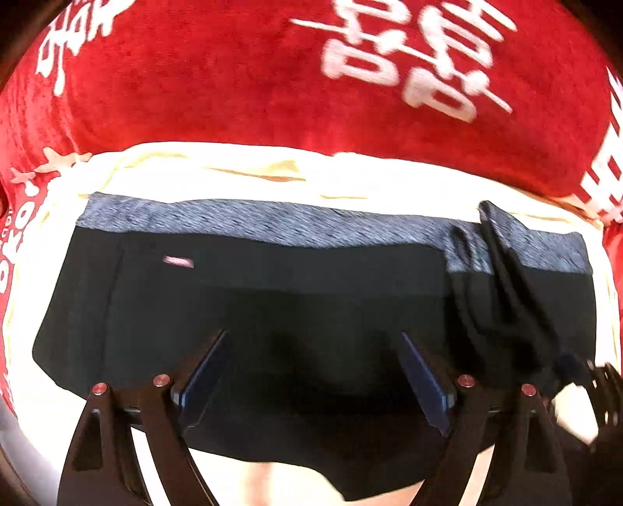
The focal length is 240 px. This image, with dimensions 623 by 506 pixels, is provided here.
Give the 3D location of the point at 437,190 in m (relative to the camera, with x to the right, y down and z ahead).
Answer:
(0.116, -0.070, 0.195)

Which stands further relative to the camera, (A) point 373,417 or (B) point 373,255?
(B) point 373,255

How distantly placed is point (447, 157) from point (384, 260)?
12.8 centimetres

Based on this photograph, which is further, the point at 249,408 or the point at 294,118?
the point at 294,118

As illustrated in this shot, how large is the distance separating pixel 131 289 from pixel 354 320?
0.166 m

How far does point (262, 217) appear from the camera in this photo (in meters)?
0.167

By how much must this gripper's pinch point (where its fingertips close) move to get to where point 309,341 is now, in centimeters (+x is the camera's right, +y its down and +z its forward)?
(-0.2, 1.5, 1.9)

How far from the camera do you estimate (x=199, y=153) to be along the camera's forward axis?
7.45 inches

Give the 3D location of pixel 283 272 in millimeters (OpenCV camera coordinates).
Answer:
(-20, 5, 167)

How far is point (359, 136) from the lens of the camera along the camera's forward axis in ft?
0.610

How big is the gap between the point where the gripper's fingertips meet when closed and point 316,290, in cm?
3.8

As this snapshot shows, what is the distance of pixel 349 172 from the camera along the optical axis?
19.5 cm

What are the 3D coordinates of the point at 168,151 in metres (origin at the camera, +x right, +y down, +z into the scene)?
(-0.142, -0.112, 0.186)

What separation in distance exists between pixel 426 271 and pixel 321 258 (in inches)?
3.09

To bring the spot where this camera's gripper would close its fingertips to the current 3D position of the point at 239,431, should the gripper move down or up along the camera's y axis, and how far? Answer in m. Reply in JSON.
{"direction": "down", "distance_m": 0.072}

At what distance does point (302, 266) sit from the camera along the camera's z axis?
16.9 centimetres

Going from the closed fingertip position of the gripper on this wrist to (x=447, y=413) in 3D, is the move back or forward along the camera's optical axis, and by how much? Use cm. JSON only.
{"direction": "back", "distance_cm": 7.1}

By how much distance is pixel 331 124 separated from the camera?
0.178m

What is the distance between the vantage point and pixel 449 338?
0.146 meters

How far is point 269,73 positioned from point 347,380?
0.738 ft

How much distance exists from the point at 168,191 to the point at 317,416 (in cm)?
22.2

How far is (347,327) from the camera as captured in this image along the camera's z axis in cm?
15.5

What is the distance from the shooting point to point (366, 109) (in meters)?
0.159

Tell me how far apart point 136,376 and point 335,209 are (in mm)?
196

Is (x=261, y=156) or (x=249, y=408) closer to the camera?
(x=249, y=408)
